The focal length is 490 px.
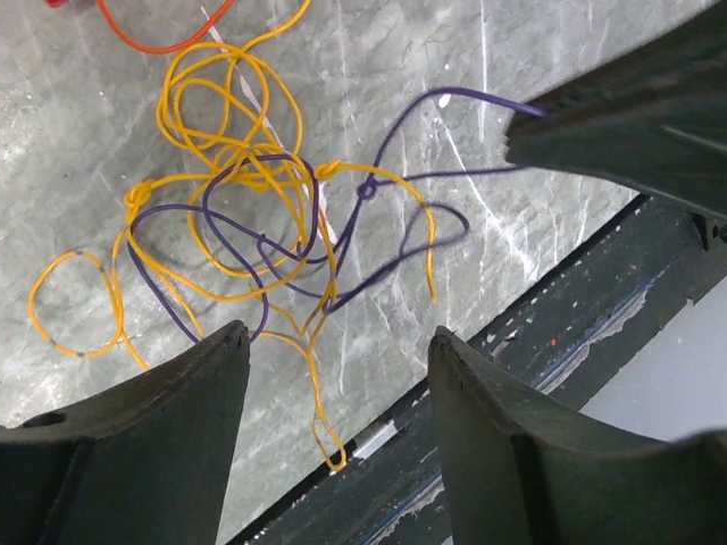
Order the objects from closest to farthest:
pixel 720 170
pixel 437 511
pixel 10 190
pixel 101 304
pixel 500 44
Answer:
pixel 720 170
pixel 10 190
pixel 101 304
pixel 500 44
pixel 437 511

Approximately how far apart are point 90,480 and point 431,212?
0.220m

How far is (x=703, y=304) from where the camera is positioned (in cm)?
41.2

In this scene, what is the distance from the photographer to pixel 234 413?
0.128 m

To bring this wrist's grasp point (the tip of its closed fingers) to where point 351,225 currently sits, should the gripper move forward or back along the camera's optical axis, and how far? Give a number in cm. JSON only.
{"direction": "forward", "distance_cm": 9.1}

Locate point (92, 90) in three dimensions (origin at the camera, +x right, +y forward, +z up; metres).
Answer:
(-0.098, 0.175, 0.066)

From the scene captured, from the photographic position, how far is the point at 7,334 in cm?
18.4

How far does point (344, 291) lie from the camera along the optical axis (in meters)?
0.248

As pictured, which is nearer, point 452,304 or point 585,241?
point 452,304

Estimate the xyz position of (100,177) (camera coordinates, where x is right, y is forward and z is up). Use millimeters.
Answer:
(-99, 184, 36)

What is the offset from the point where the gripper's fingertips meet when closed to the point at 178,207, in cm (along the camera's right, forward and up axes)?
(-6.8, 5.1, 4.5)

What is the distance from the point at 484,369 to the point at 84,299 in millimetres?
163

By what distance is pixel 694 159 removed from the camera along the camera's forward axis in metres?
0.124

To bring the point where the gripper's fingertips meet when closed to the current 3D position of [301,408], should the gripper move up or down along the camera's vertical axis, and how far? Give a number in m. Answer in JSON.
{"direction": "down", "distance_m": 0.053}

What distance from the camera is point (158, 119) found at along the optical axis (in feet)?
0.615

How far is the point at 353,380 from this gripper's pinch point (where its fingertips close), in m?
0.125

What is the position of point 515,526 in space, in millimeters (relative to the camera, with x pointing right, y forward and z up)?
(21, 66, -34)

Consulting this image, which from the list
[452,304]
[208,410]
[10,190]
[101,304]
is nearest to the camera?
[208,410]

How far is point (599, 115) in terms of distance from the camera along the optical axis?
0.377 ft

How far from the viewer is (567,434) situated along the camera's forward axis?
0.231 feet

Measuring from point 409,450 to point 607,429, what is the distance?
0.803 ft

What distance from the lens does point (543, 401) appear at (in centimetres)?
8.9

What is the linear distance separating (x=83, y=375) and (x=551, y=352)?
28.3cm

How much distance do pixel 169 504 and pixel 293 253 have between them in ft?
0.502

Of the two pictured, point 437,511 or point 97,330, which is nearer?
point 97,330

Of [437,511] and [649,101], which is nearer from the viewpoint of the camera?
[649,101]
